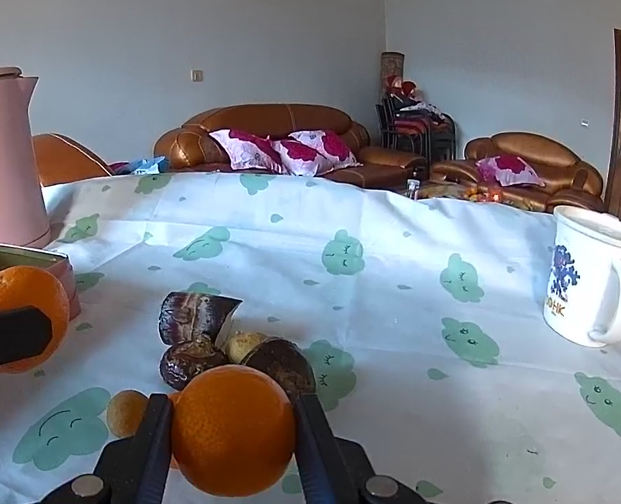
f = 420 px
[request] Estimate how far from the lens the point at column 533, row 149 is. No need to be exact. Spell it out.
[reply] Three hundred thirty-two centimetres
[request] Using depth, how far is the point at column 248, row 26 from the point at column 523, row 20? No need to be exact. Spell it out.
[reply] Two hundred sixty-nine centimetres
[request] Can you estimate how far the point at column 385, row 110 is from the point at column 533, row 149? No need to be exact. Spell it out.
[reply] One hundred fifty-eight centimetres
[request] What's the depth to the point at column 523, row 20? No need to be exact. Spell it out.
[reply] Three hundred thirty-three centimetres
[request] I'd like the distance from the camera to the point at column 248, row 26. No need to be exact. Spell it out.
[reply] Three hundred six centimetres
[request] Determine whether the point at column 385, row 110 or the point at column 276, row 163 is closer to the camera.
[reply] The point at column 276, row 163
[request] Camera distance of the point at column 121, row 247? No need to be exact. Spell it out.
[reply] Forty-three centimetres
